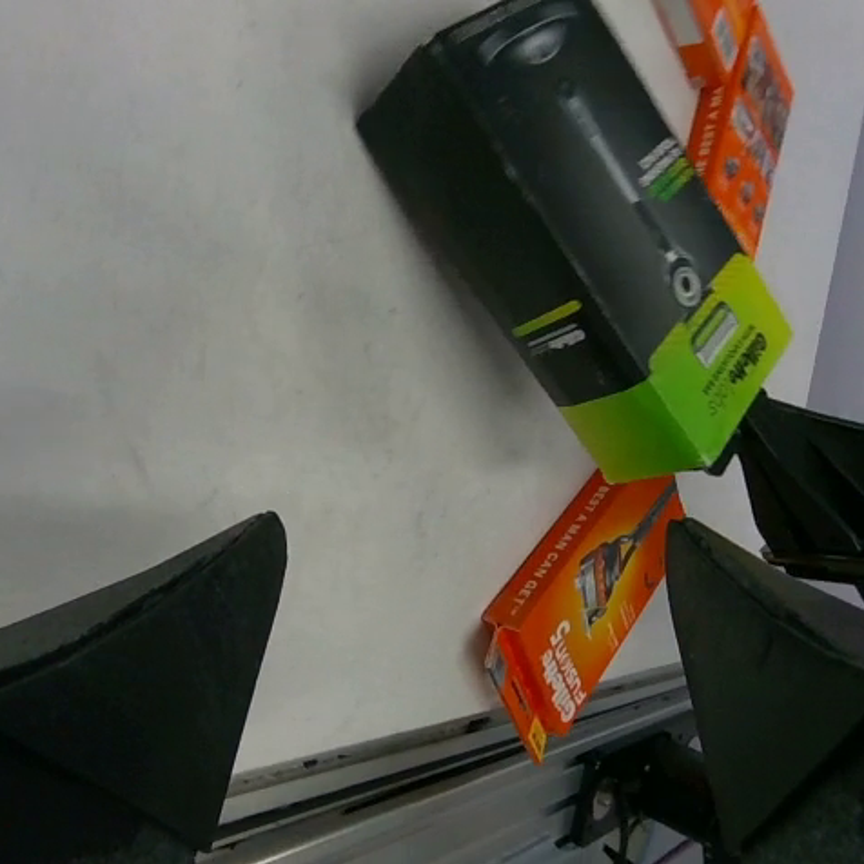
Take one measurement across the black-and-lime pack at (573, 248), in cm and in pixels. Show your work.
True size ≈ 10.0 cm
Edge pixels: (485, 304), (693, 175)
Apparent size = √((693 - 485)² + (304 - 175)²) = 245 px
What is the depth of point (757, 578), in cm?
10.5
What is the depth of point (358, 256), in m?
0.279
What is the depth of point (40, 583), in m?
0.208
